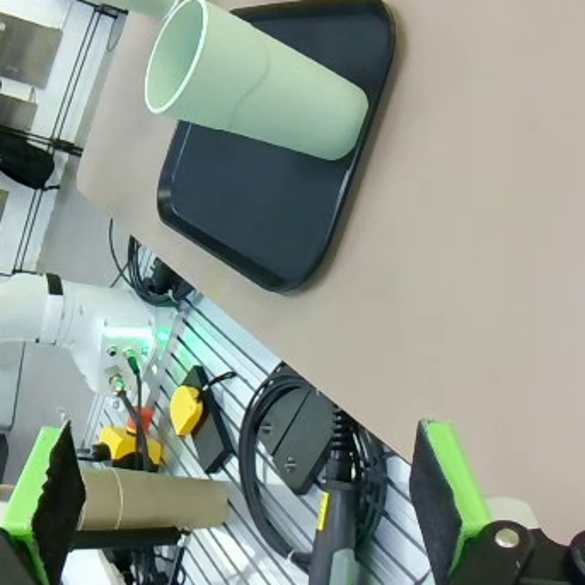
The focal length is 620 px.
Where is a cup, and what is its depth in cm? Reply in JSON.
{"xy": [220, 75], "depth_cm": 39.1}
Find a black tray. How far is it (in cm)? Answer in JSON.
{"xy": [258, 203], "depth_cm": 57.9}
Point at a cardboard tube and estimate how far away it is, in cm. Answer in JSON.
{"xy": [127, 498], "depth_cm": 69.0}
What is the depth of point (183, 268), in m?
0.682
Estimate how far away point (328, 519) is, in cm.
55.8
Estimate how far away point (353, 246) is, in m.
0.459
